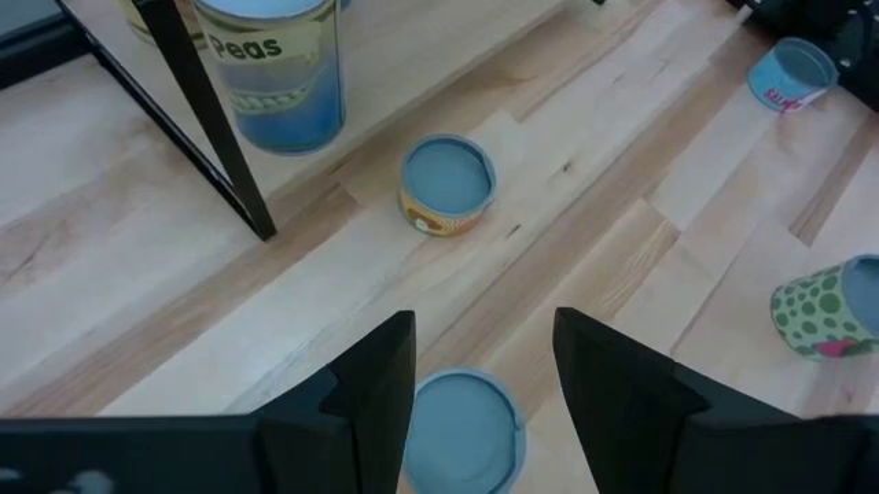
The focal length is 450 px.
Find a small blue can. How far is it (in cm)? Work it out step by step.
Pixel: (791, 76)
Edges: (765, 104), (820, 50)
Size in pixels = sqrt((820 - 765)**2 + (104 - 50)**2) = 77 px
Actual size ~ 7.4 cm
Depth = focal length * actual size / size in pixels = 450 * 7.4 / 77 = 43.2 cm
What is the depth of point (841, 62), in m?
0.446
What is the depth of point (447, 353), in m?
0.288
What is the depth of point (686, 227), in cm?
36.0
